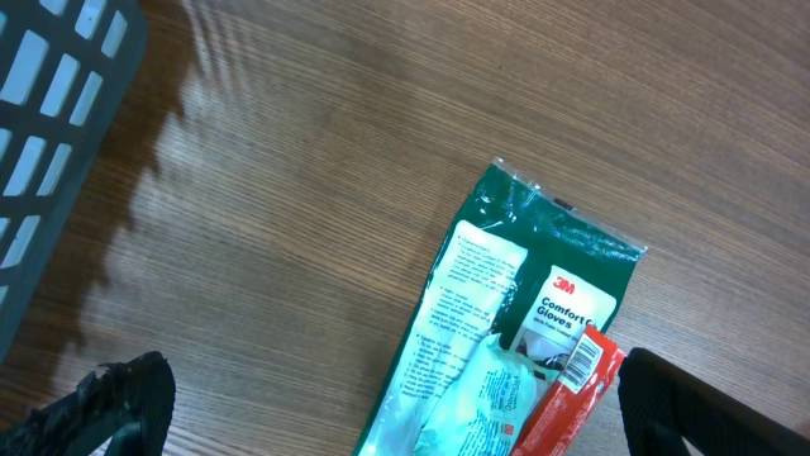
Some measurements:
offset fingertips→the packet at (566, 405), gripper frame, all three axes
Give it in m. Answer: Looks like 0.094 m to the right, 0.125 m down and 0.098 m forward.
